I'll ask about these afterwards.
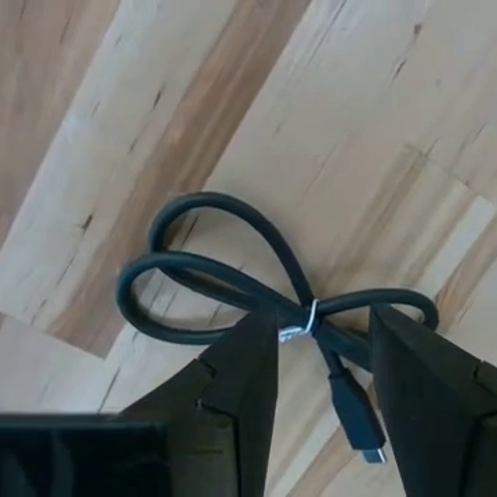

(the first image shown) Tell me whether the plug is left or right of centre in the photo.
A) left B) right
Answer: B
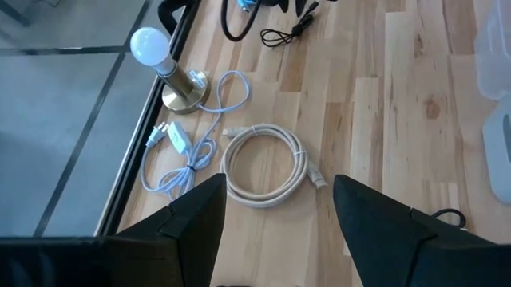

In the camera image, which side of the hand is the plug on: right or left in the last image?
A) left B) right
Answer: A
